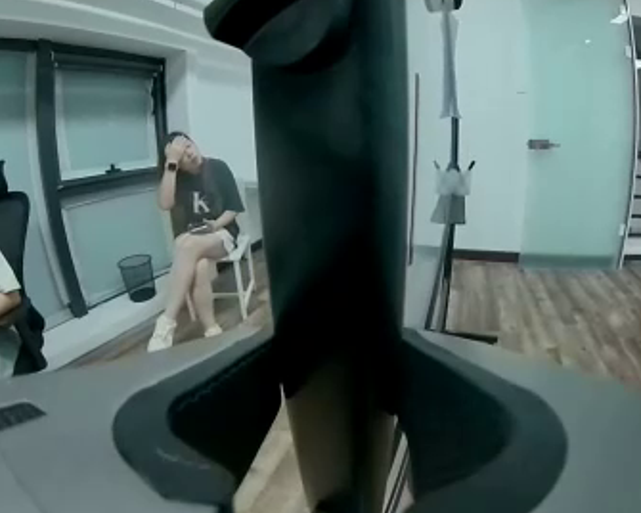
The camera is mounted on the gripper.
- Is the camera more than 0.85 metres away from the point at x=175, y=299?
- Yes.
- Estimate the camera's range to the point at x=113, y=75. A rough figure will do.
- 1.5 metres.
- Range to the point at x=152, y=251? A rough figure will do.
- 2.2 metres.
